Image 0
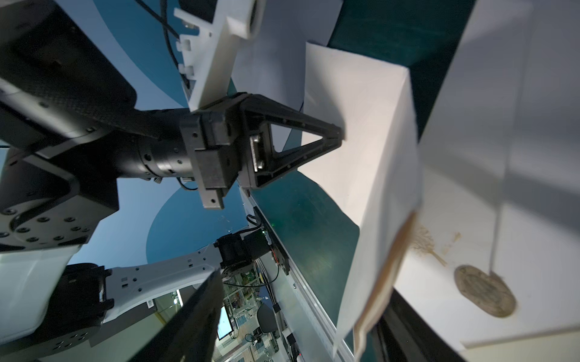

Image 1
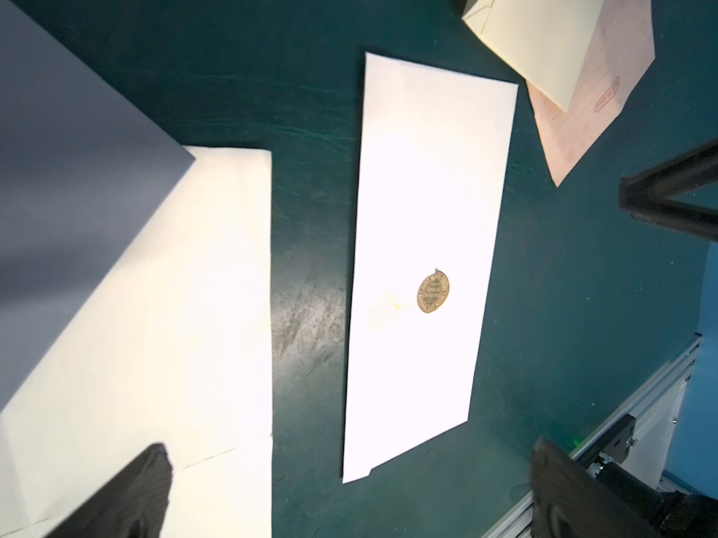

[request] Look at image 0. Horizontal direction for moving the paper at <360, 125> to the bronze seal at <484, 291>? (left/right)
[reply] right
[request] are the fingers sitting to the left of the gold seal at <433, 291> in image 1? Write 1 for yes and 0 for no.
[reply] 1
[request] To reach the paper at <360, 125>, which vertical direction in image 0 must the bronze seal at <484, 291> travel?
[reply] up
